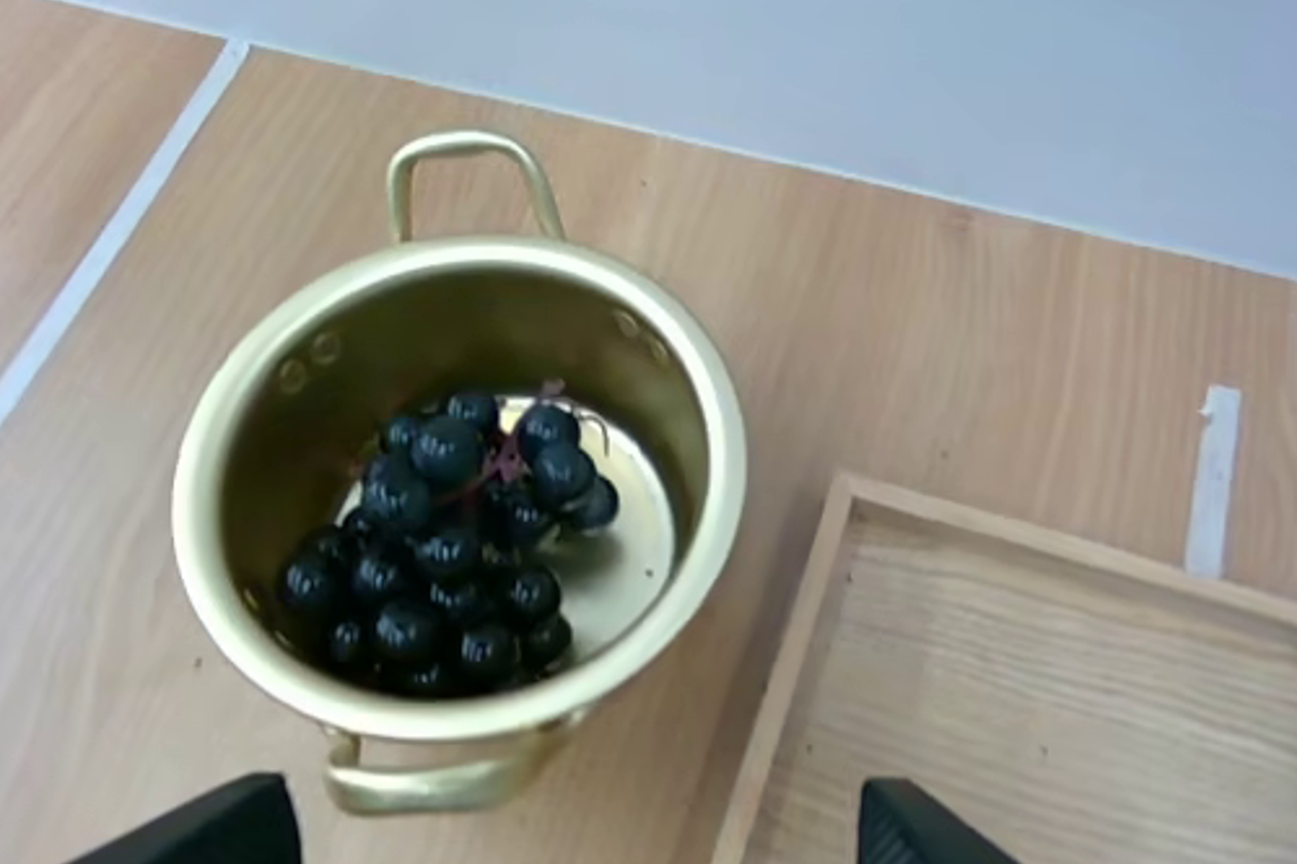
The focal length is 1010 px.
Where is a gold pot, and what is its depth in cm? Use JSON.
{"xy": [411, 323], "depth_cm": 33.6}
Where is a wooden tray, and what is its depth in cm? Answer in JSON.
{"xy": [1137, 720], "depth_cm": 31.6}
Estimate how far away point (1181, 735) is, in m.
0.314
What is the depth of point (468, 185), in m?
0.425
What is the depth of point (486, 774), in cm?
23.3
